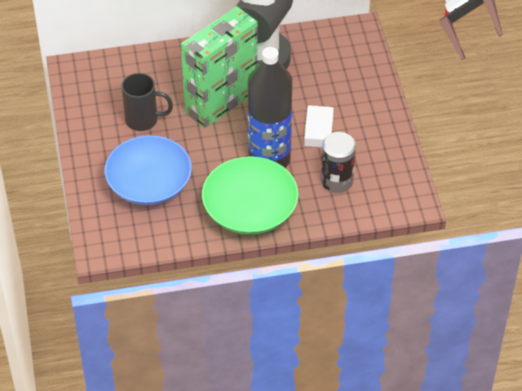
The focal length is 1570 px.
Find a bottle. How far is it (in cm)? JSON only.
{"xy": [270, 110], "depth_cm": 306.0}
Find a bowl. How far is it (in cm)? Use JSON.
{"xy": [148, 169], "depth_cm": 321.3}
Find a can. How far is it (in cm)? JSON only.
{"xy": [338, 162], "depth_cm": 309.8}
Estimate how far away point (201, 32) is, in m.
3.168
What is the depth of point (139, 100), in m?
3.209
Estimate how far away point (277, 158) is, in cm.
317.9
